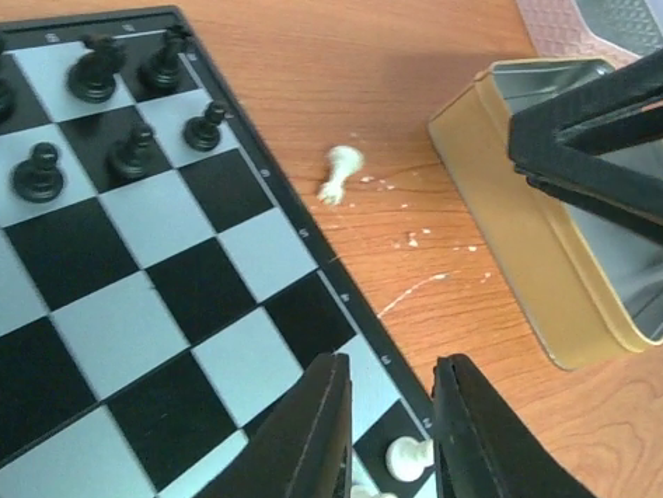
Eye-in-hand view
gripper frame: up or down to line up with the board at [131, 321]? Down
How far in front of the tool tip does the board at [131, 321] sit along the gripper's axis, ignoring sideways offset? About 0.074 m
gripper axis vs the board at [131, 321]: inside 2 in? No
